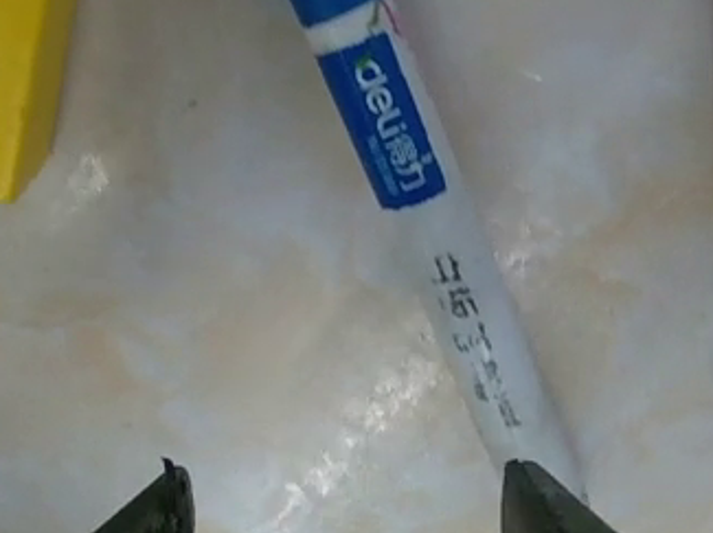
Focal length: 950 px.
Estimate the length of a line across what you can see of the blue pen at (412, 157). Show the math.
Physical span ≈ 1.4 cm
Edges: (370, 177), (446, 143)
Span in the image = √((446 - 370)² + (177 - 143)²) = 83 px
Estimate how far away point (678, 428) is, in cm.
19.9
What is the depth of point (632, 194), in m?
0.175
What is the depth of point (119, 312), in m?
0.178
